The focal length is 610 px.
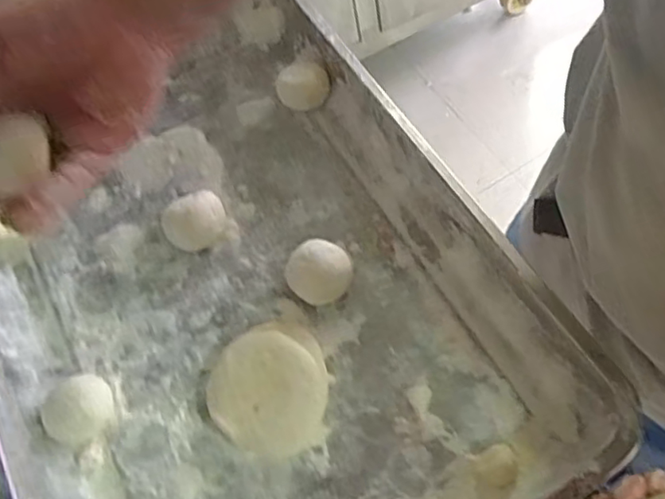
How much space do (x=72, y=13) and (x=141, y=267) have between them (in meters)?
0.271

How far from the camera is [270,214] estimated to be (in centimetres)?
56.9

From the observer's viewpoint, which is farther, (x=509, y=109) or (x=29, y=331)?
(x=509, y=109)

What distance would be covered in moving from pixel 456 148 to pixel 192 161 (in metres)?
1.136

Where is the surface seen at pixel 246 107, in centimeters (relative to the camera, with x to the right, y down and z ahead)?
(-8.2, -14.1, 62.7)

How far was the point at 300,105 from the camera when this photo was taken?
60.4 centimetres

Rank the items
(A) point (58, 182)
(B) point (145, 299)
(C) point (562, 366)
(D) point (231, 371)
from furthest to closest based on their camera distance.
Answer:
1. (B) point (145, 299)
2. (D) point (231, 371)
3. (C) point (562, 366)
4. (A) point (58, 182)

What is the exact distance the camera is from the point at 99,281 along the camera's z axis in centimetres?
57.6

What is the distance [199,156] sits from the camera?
0.613 m

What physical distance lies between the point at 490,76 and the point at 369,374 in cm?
143.1

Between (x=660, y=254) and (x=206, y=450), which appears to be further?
(x=206, y=450)

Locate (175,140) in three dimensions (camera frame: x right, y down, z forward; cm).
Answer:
(-14.9, -10.6, 62.7)

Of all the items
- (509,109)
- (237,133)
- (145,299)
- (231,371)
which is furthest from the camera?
(509,109)

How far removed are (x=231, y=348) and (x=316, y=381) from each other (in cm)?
7.7

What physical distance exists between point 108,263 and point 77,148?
21.7 centimetres

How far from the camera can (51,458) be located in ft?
1.620

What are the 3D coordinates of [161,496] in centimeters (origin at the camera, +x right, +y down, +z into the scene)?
(-12.2, 18.2, 47.5)

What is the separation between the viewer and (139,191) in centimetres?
60.4

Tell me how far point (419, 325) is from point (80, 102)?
0.279 meters

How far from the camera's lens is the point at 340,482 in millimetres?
444

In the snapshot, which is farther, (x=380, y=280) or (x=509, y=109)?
(x=509, y=109)

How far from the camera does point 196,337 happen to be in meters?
0.528

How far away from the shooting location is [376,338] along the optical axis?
48.9 cm
